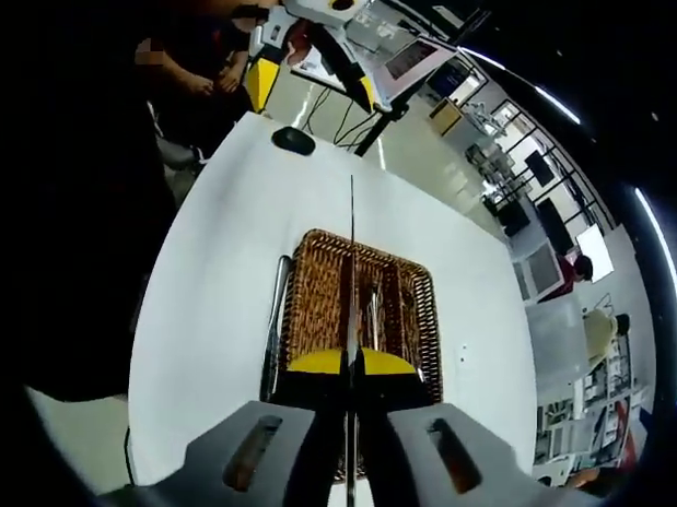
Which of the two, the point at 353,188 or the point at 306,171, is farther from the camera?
the point at 353,188

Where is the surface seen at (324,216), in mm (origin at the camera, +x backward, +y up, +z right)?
(-423, 68, -26)

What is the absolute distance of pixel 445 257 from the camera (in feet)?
1.853

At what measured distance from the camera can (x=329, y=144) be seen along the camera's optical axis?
0.546 meters

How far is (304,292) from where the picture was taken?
1.084 feet

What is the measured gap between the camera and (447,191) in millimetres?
2950

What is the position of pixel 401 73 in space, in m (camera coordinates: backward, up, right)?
(-0.458, 0.478, 0.163)

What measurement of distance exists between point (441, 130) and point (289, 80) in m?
3.363

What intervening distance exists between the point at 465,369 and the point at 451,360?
61 millimetres

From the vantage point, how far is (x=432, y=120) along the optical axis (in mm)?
4512

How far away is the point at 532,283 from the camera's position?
147.5 centimetres

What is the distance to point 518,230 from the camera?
3363mm

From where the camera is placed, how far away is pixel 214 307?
262 mm

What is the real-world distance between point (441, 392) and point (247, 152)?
1.849ft

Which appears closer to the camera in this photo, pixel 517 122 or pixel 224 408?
pixel 224 408

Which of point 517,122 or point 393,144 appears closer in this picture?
point 393,144

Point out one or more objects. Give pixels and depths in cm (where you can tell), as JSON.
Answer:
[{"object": "knife", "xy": [276, 319], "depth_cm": 29.5}, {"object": "thin metal utensil", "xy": [351, 243]}]

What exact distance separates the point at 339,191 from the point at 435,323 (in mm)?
325
